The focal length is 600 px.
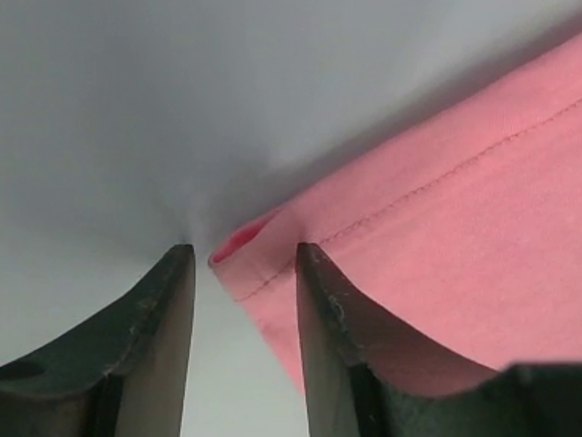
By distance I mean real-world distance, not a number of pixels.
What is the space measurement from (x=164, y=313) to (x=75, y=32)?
6.4 cm

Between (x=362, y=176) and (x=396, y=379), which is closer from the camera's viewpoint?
(x=396, y=379)

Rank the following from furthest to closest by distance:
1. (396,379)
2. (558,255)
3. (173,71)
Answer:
(558,255)
(173,71)
(396,379)

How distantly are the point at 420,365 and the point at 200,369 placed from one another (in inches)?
4.07

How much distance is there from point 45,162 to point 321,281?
2.69 inches

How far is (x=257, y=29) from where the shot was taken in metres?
0.13

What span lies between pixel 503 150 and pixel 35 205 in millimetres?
118

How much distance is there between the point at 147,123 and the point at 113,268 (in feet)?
0.13

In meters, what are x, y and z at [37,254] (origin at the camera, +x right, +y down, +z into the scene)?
(-0.062, 0.009, 0.142)

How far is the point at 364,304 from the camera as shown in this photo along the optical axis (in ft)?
0.35

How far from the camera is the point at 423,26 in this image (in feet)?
0.46

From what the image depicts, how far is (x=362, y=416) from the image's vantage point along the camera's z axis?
7.3 cm

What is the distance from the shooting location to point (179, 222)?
14.7 cm

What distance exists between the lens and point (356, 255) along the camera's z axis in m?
0.17

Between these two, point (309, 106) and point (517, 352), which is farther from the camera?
point (517, 352)

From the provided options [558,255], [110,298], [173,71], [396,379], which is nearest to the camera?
[396,379]

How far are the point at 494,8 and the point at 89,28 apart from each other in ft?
0.30

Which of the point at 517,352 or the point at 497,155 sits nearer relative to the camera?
the point at 497,155

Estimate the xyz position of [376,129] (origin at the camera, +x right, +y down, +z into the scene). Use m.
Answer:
(0.021, -0.022, 0.148)

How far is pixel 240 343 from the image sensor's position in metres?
0.17

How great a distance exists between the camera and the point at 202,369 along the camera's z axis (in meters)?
0.17

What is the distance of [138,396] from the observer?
3.22 inches

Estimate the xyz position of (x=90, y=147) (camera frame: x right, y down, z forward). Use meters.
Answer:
(-0.046, -0.016, 0.133)
